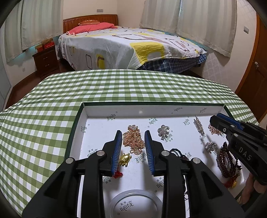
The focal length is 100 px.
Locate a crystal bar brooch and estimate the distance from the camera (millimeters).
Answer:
[199,124], 188 millimeters

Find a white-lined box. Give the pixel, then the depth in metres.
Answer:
[150,104], 0.178 metres

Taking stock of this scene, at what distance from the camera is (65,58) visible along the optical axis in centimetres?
120.8

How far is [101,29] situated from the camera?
1.39 meters

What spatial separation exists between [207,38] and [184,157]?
5.325 feet

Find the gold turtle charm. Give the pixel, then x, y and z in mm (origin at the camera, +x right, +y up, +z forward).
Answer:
(125, 159), at (-11, -71, 136)

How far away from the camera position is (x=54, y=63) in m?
1.34

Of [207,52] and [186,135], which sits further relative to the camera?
[207,52]

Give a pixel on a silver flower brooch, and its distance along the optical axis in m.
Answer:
(164, 131), 0.174 m

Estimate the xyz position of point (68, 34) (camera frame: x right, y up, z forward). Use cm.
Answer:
(-114.6, 128.6, 119.8)

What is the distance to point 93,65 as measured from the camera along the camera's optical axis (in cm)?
60.5

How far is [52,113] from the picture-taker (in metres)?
0.18

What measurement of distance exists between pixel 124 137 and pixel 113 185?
7.8 centimetres

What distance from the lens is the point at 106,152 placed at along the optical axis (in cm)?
7.8

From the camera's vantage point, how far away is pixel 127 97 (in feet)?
0.78

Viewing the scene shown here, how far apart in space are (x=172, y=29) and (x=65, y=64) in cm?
204.1

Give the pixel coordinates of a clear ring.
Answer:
[135, 203]

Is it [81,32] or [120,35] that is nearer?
[120,35]

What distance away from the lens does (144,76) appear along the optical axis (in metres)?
0.34

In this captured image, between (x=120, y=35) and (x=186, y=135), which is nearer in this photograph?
(x=186, y=135)

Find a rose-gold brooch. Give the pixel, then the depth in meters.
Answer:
(133, 141), 0.158 meters

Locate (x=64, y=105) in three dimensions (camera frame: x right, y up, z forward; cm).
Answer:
(-16.0, 0.8, 20.4)

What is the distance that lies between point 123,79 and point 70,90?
16.9 cm
